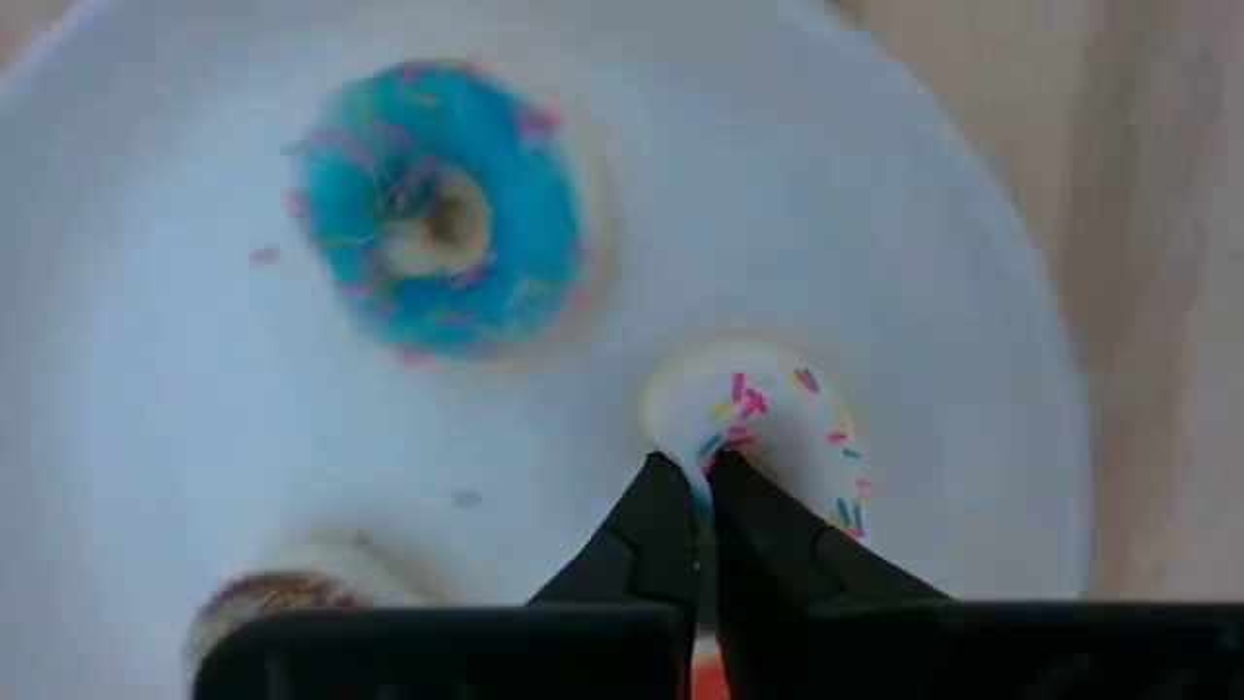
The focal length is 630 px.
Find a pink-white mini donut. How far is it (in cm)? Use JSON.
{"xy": [780, 422], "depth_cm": 11.0}
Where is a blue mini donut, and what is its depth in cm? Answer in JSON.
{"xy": [446, 210], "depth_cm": 10.7}
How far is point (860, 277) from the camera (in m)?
0.110
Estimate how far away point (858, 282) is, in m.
0.111
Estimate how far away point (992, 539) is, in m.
0.116
